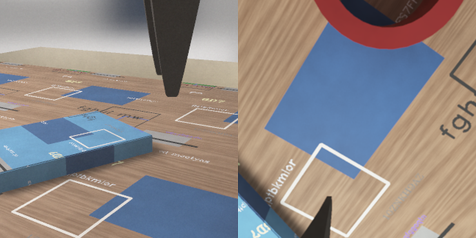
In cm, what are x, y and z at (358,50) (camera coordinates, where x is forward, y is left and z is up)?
(22.9, -0.1, 5.7)

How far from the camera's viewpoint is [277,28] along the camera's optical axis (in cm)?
22.1

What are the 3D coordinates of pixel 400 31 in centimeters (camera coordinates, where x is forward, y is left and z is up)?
(17.9, -2.8, 5.7)

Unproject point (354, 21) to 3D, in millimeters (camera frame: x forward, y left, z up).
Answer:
(176, 2, 62)

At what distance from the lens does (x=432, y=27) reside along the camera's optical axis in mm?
178

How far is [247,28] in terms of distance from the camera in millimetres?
220

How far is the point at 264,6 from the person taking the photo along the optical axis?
8.47 inches

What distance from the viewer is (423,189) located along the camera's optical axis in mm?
277

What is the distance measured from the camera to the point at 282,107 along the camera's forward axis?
244mm

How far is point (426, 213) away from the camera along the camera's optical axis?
28.6 cm

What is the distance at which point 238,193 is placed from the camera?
249 millimetres

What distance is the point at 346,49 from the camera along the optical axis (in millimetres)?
229
